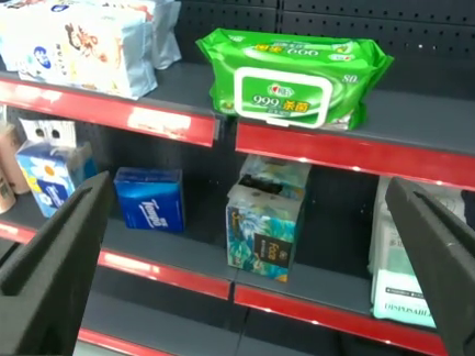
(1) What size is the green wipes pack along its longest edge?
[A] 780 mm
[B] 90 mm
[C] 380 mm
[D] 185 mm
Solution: [D] 185 mm
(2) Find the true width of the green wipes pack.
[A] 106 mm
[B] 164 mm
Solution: [A] 106 mm
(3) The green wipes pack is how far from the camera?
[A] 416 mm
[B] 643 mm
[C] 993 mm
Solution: [A] 416 mm
